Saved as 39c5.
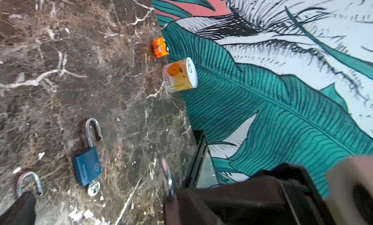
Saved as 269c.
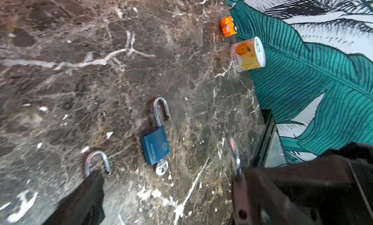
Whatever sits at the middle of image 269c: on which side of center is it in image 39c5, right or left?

Left.

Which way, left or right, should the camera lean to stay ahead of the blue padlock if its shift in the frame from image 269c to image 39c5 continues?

Left.

